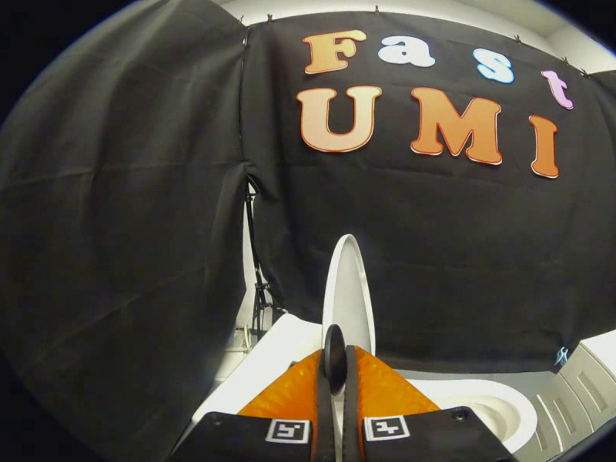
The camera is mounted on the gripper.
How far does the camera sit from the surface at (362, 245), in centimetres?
112.2 cm.
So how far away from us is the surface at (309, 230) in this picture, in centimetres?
121.9 cm.
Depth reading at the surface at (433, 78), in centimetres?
82.3 cm.
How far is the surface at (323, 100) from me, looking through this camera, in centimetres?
100.5 cm.
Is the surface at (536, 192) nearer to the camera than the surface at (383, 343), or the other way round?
The surface at (536, 192).
